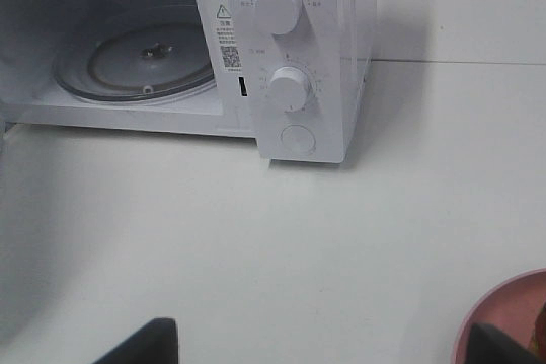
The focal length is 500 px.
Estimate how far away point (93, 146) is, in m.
0.60
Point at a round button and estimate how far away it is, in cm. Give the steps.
Location: (298, 139)
Opposite edges: (282, 139), (314, 139)
Size in the image = 314 - 282 = 32 px
Actual size: about 3.4 cm
Depth = focal length * actual size / size in the image = 500 * 3.4 / 32 = 53.1 cm
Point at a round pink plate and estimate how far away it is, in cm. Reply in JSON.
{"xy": [512, 304], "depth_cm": 38.9}
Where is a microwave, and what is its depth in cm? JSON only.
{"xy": [270, 71], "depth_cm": 46.4}
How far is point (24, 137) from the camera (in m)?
0.62
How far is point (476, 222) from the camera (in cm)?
47.6
